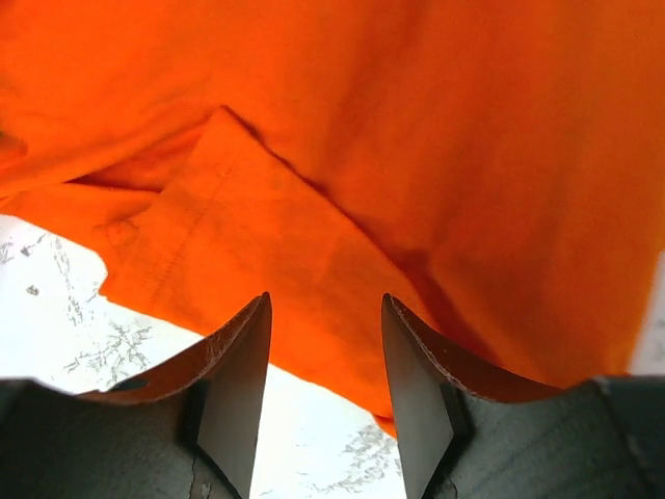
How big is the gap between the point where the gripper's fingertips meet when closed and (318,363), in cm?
4.9

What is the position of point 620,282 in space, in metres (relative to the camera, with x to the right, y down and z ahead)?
(0.106, 0.011, 0.146)

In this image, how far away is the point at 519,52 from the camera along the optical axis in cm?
14.2

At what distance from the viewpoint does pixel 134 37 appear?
188mm

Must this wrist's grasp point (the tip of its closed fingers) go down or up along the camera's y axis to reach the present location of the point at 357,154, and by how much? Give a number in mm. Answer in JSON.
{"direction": "up", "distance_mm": 61}

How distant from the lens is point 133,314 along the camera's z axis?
0.232 m

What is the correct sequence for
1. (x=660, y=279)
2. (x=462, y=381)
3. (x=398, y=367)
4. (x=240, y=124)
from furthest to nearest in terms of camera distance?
(x=240, y=124) > (x=660, y=279) > (x=398, y=367) > (x=462, y=381)

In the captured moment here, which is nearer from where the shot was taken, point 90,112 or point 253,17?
point 253,17

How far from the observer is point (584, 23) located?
134 mm

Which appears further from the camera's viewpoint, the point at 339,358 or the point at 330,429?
the point at 330,429

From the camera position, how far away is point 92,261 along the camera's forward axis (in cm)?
23.3

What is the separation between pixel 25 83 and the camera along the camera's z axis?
211 mm

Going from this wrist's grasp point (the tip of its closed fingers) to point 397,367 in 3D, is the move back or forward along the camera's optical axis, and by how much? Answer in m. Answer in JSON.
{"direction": "back", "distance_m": 0.031}

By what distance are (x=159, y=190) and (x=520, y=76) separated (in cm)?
16.6

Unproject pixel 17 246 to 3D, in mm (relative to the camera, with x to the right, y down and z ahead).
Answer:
(-195, -2, 249)

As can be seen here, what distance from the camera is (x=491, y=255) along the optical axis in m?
0.160

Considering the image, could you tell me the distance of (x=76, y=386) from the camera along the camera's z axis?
26.1 cm

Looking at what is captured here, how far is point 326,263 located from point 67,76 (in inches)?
6.45

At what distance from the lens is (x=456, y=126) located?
154 mm

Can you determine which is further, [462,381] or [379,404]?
[379,404]

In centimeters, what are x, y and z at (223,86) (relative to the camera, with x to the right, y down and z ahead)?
(-4.7, -7.2, 17.9)

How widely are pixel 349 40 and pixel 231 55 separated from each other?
0.054 meters

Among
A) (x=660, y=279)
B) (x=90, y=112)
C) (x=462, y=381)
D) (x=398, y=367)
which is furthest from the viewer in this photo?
(x=90, y=112)

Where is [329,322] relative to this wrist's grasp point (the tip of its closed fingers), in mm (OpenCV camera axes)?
(2, 11, 33)

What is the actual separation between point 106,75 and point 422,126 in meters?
0.156

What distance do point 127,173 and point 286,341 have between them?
0.381 ft

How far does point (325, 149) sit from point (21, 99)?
172 millimetres
